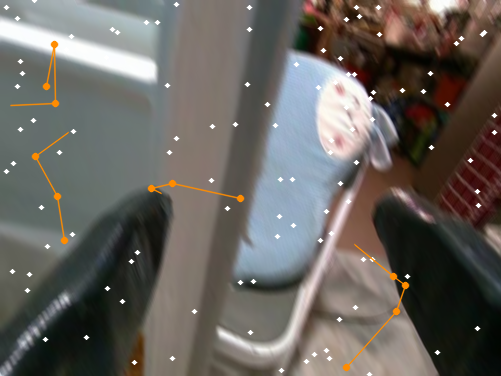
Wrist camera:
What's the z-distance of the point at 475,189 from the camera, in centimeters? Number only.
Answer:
109.6
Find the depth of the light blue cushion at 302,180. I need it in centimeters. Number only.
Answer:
62.5
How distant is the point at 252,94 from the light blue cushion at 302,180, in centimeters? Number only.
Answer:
43.9
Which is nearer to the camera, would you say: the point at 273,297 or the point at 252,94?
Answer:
point at 252,94
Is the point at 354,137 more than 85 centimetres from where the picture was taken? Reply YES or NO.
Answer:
NO
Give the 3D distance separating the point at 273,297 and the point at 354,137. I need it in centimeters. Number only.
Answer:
35.2
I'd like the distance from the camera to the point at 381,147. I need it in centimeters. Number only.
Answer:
63.5
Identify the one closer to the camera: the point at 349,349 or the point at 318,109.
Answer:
point at 318,109
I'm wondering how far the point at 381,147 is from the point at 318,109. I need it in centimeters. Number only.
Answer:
15.1
